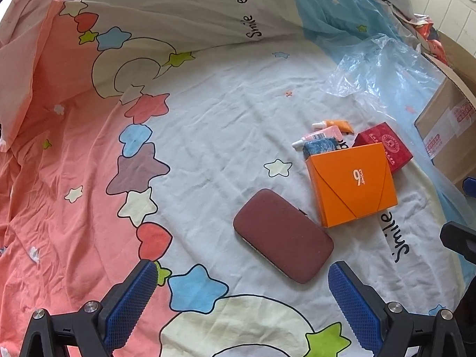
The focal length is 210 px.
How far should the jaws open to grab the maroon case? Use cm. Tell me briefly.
That'd be about 6 centimetres.
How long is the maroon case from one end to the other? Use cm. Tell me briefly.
Maybe 11 centimetres.
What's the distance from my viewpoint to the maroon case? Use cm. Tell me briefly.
The maroon case sits about 22 centimetres away.
